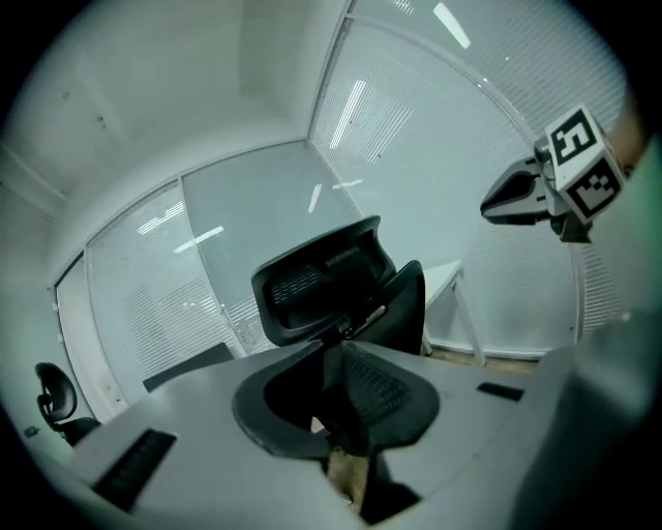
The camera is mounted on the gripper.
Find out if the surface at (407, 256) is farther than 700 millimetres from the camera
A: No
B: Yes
B
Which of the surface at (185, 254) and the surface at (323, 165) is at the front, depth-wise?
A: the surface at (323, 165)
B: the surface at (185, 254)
B
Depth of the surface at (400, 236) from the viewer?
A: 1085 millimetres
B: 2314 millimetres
A
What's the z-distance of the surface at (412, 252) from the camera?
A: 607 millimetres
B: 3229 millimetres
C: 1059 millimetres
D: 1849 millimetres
C
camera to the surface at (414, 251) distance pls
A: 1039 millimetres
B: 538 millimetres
A
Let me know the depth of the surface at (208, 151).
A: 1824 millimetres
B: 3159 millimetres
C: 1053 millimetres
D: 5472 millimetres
C
